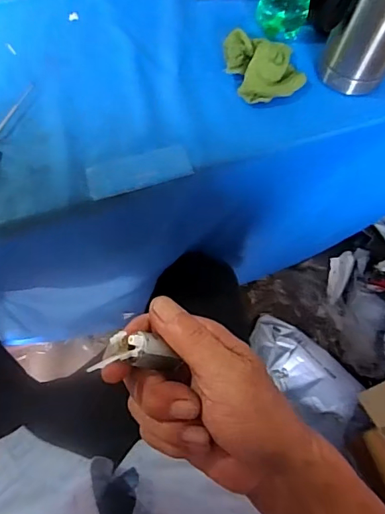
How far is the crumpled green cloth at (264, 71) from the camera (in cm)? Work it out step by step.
Endpoints: (227, 72), (303, 73)
True size ≈ 9.1 cm
Apparent size = √((303 - 227)² + (73 - 72)²) = 76 px
Focal length ≈ 460 px
Depth = focal length × true size / apparent size = 460 × 9.1 / 76 = 55.1 cm
